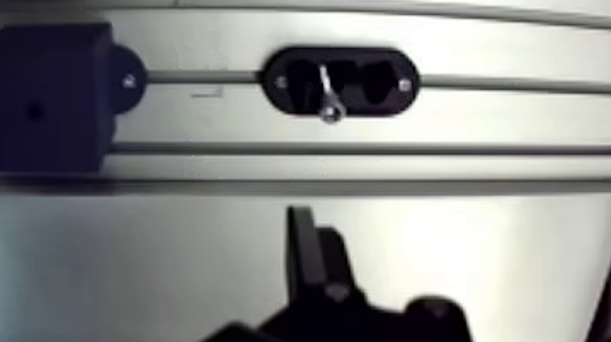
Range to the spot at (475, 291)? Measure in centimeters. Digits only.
50.3
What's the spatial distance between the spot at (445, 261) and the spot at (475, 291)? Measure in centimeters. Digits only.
4.4
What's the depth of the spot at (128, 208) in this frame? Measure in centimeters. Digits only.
44.3
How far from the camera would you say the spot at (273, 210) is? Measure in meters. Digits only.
0.453
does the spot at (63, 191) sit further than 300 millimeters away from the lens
yes
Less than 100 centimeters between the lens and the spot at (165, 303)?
yes
